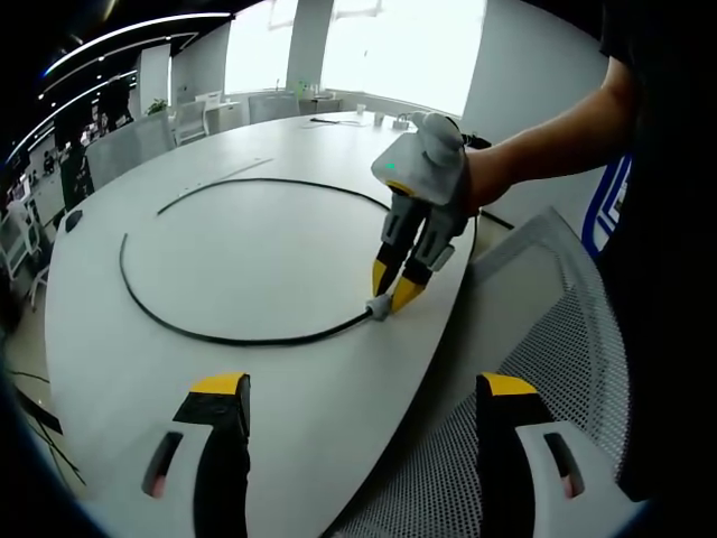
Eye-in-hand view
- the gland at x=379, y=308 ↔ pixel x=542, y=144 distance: 0.280 metres
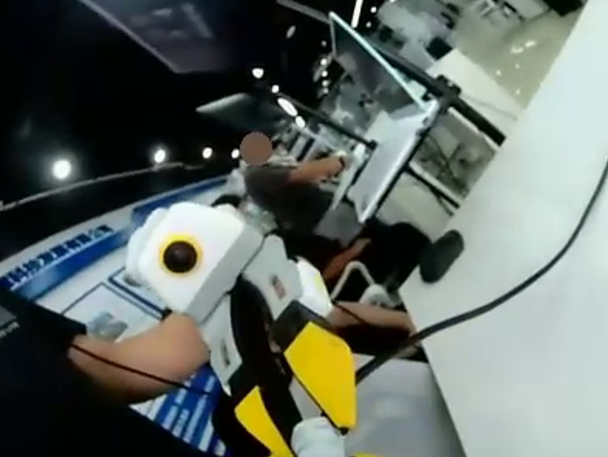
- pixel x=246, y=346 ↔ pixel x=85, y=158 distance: 2.966 metres
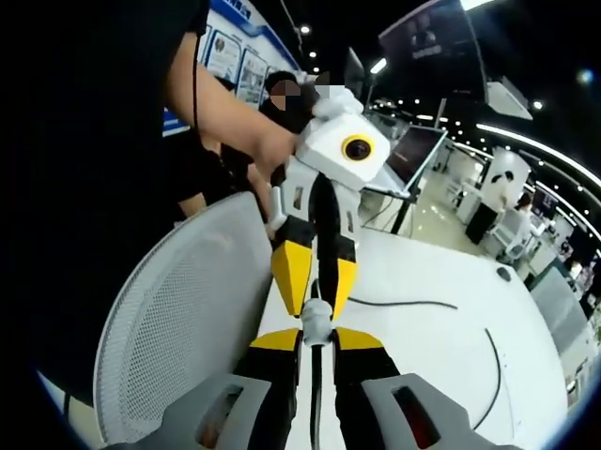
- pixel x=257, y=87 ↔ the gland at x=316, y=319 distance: 3.154 metres
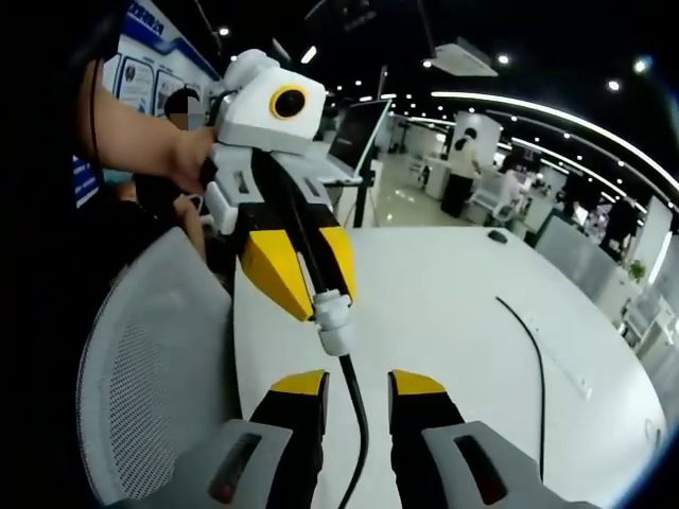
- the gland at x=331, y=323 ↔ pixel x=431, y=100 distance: 6.623 metres
